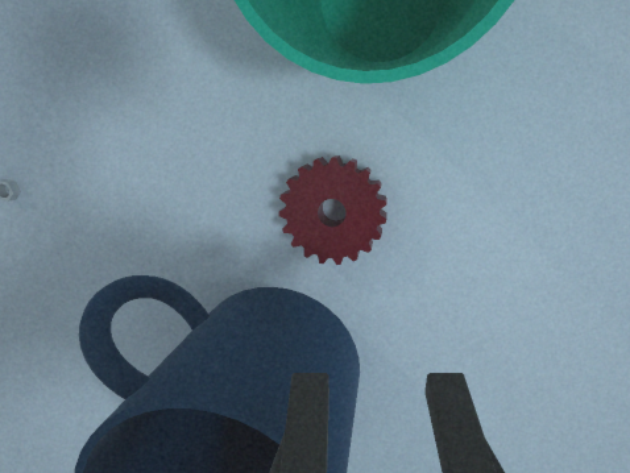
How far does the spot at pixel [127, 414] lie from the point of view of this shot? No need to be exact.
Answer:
Looks like 14 cm.
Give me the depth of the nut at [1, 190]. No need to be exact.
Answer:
It's roughly 23 cm from the lens.
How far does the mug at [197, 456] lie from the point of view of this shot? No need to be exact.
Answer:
The camera is 21 cm from the mug at [197, 456].
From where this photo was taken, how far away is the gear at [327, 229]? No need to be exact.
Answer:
19 cm, roughly.
